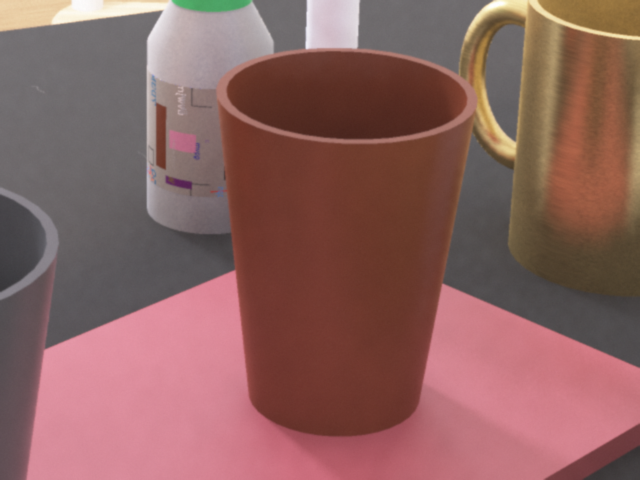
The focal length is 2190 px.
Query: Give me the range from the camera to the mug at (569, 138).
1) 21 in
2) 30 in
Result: 2
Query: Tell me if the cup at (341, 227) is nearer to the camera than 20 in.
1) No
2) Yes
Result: 1
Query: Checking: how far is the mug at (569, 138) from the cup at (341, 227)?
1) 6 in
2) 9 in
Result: 1
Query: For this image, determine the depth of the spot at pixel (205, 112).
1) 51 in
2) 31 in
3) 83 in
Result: 2
